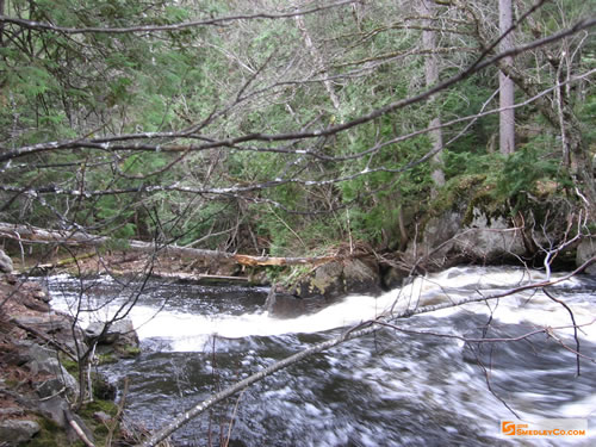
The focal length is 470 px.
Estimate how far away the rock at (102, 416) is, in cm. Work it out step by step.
Edges: (93, 413), (110, 421)
Actual size ≈ 15.9 cm
Apparent size = √((110 − 93)² + (421 − 413)²) = 19 px
Distance = focal length × actual size ÷ apparent size = 470 × 15.9 ÷ 19 = 393.3 cm
